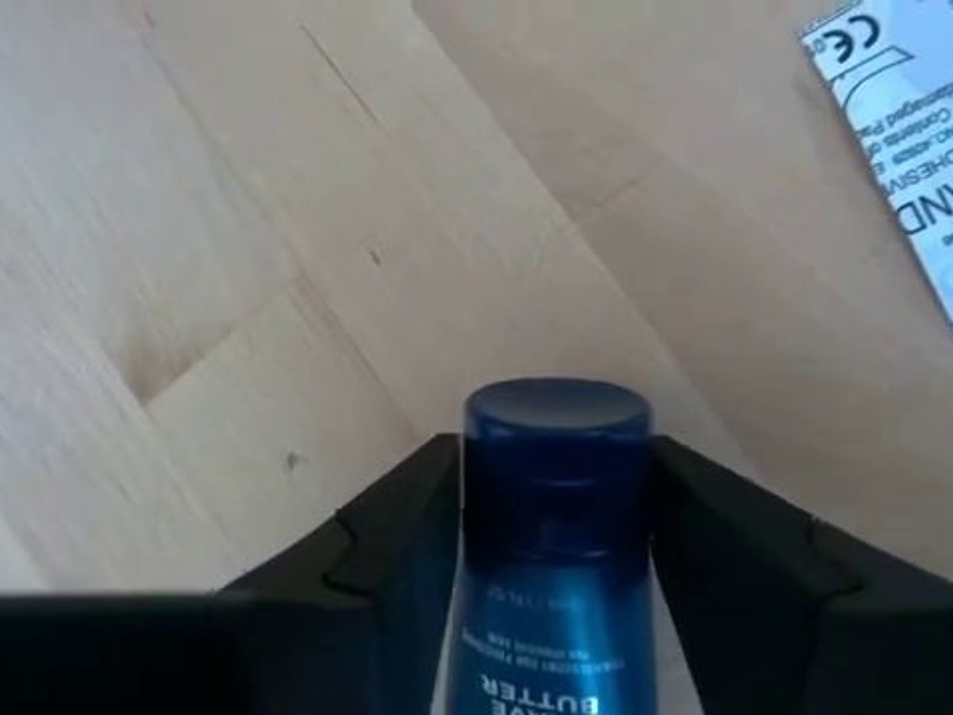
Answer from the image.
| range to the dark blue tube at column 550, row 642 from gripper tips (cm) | 3 |
